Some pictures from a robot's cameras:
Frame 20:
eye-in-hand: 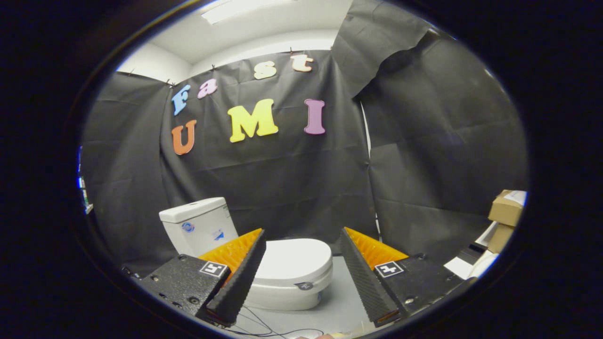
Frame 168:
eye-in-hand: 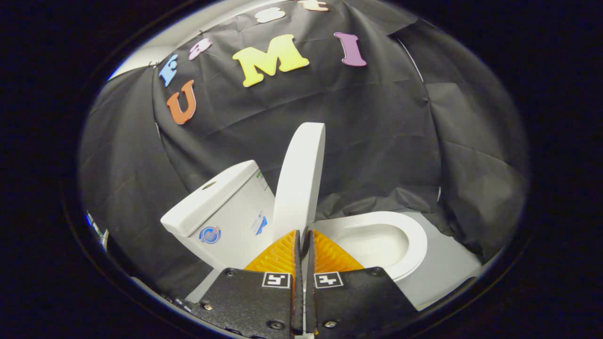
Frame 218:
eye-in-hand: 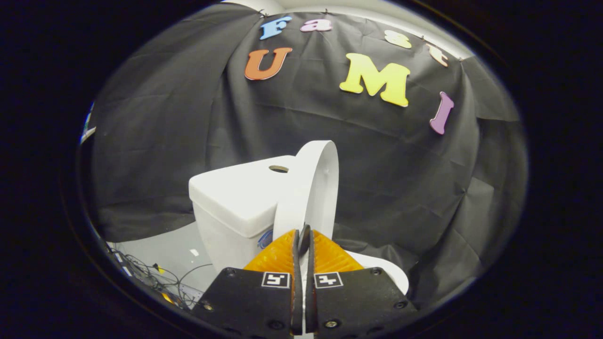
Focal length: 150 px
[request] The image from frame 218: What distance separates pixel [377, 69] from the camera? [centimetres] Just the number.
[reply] 61.7
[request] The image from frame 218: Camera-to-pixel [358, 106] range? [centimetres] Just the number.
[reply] 75.5
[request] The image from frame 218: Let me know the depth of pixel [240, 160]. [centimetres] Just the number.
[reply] 106.3
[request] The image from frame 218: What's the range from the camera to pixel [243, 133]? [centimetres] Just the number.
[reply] 97.6
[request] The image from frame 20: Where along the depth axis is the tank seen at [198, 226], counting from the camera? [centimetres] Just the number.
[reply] 43.4
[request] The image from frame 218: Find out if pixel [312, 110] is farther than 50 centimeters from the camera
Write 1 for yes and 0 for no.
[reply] 1
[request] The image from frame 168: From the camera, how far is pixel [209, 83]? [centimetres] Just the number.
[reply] 70.3
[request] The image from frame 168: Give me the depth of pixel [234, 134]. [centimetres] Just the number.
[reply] 88.6
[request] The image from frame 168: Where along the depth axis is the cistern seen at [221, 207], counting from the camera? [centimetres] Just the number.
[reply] 28.5
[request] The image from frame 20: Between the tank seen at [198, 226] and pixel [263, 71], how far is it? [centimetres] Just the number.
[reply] 141.3
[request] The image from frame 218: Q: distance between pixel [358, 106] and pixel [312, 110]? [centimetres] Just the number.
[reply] 27.8
